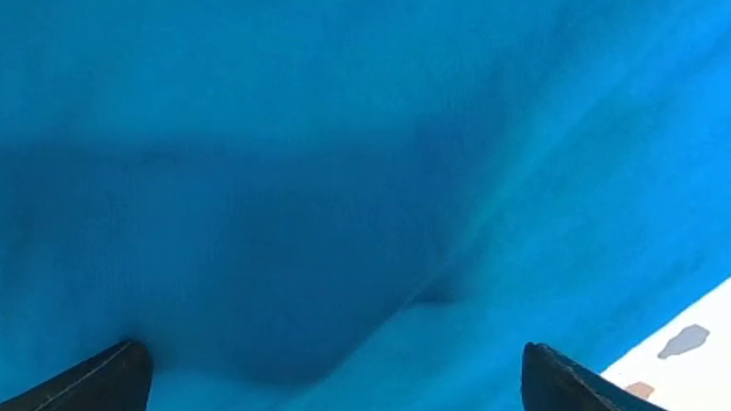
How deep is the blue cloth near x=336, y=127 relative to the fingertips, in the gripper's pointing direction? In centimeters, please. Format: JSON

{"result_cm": 3.0}

